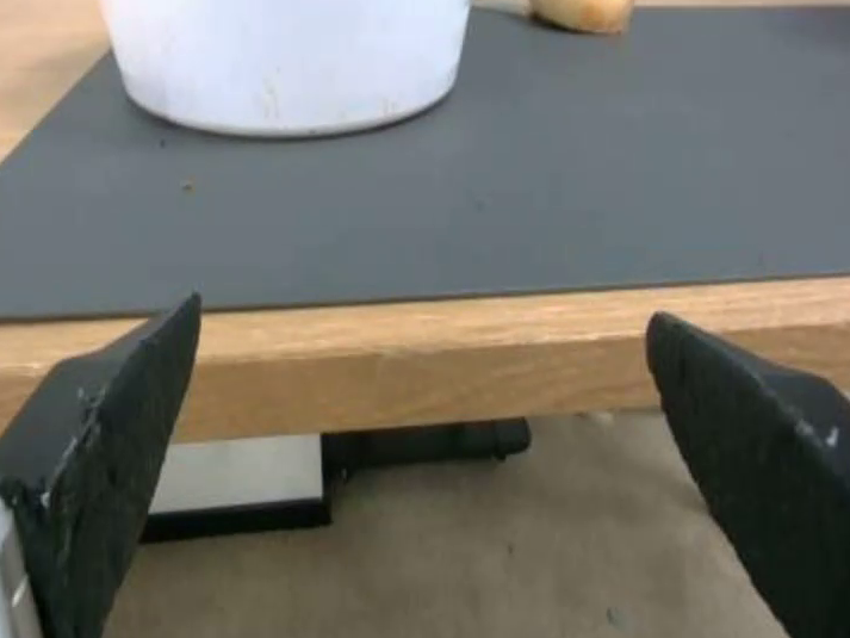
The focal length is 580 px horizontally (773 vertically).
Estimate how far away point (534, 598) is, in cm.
104.5
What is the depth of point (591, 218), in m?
0.23
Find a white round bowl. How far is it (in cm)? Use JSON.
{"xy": [283, 8], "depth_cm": 25.8}
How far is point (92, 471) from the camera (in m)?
0.09
